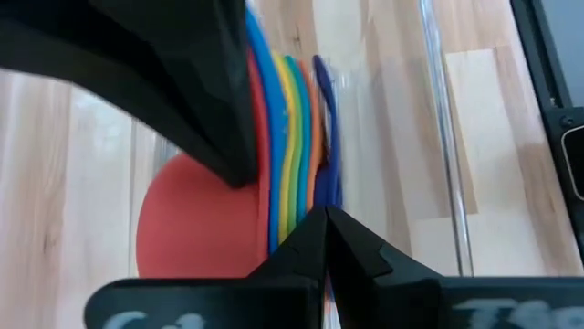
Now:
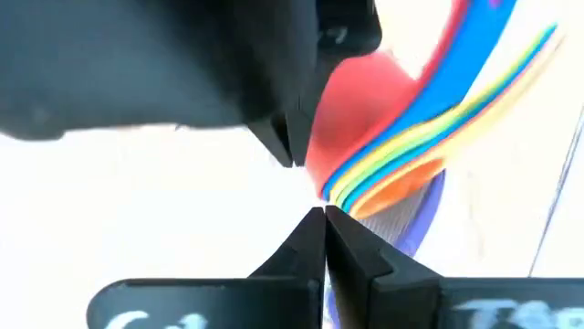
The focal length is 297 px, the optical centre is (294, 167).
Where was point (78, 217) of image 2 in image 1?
out of view
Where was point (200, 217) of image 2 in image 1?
[112, 253]
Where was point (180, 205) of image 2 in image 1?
[88, 239]
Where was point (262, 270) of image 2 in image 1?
on the gripper
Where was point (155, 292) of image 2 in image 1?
on the gripper
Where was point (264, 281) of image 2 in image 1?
on the gripper
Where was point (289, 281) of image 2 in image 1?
on the gripper
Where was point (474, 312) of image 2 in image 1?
on the gripper
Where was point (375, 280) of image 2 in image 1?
on the gripper
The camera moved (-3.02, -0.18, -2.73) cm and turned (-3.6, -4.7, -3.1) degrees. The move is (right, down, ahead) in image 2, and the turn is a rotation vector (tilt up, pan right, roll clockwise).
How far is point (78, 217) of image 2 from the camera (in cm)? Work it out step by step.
Match in image 1: out of view, so can't triangulate
Estimated depth ≈ 23.7 cm
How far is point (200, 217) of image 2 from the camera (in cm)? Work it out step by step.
Match in image 1: (112, 253)
Lens distortion: small
Without the rotation = (112, 253) rotated by (3.6, 4.7, 3.1) degrees = (143, 221)
Shift in x = 143 - 200 = -57 px
Pixels from centre = 143 - 294 = -151 px
Depth = (focal length · move right - pixels from centre · move ahead) / shift = (297 · (-3.02) - (-151) · (-2.73)) / (-57) = (-896.94 - 412.23) / (-57) = -1309.17 / (-57) = 23.0 cm
